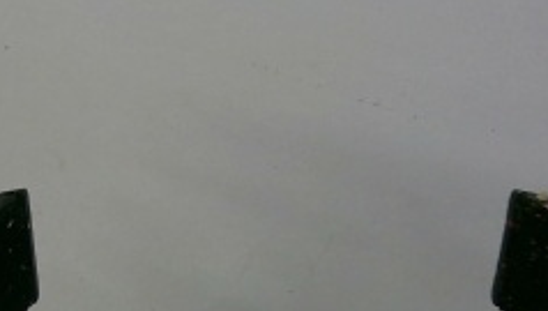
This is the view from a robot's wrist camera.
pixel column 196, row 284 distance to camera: 14.2 cm
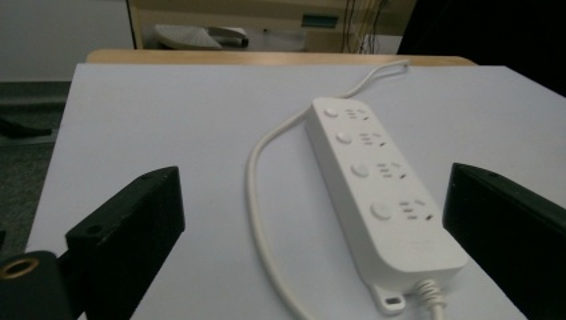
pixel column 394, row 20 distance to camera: 162.8 cm
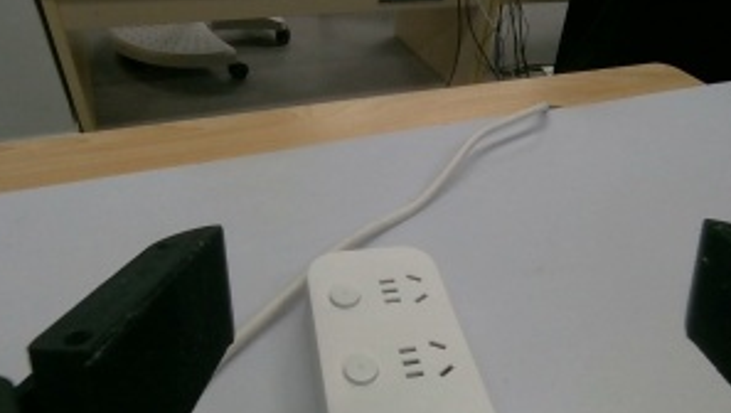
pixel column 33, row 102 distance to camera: 129.5 cm
